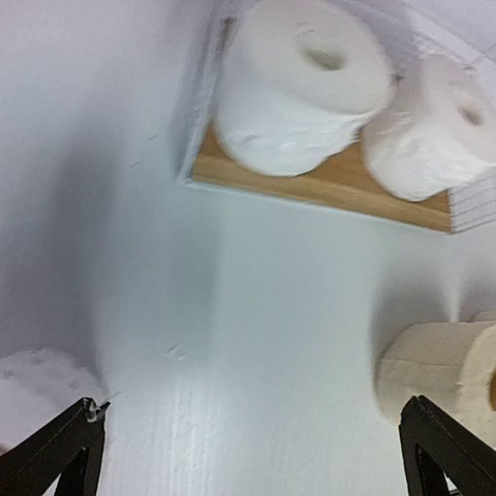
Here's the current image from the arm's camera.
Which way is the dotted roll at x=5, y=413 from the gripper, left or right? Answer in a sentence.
From the hand's current position, the dotted roll at x=5, y=413 is to the left.
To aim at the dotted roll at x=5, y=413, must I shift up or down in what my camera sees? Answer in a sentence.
As shown by the wrist cam, the gripper reaches the dotted roll at x=5, y=413 in aim by moving down.
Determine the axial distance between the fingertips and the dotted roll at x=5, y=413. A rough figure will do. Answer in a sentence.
To be level with the dotted roll at x=5, y=413, the gripper must still advance 1 cm.
